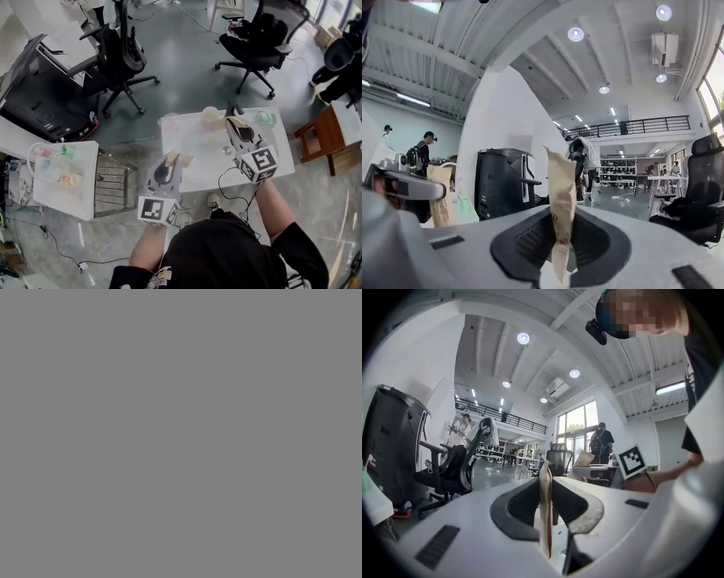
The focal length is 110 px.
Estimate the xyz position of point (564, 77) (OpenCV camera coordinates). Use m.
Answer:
(1.058, -3.849, 5.660)

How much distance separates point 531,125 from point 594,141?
12.468 ft

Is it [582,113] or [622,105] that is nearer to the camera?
[622,105]

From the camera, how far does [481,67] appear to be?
6.068 ft

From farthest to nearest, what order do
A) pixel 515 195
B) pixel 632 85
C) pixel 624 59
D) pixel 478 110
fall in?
pixel 632 85
pixel 624 59
pixel 478 110
pixel 515 195

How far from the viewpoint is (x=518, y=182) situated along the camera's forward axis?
1300 mm

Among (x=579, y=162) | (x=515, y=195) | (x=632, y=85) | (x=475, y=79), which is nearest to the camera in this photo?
(x=579, y=162)

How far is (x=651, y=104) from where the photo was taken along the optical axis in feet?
12.398

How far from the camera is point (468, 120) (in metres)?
1.347

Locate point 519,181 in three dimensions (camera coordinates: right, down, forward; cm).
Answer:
(-29.8, 44.6, 131.1)

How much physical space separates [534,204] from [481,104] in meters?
1.483

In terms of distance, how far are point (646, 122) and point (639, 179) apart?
2.899 metres

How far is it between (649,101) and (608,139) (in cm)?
314.2

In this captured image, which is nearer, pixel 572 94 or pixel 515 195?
pixel 515 195

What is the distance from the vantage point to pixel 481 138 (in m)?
1.463

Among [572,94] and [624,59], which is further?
[572,94]

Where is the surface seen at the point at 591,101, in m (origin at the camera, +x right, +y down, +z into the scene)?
(3.012, -2.839, 6.348)

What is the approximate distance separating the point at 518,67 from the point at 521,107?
12.223 feet

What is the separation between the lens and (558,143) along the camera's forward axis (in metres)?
4.149

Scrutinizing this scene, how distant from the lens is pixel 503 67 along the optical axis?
156.2cm

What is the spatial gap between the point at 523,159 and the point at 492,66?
1.567m

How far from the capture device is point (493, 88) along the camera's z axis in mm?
1614

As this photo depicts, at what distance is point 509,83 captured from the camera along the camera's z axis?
114.81 inches
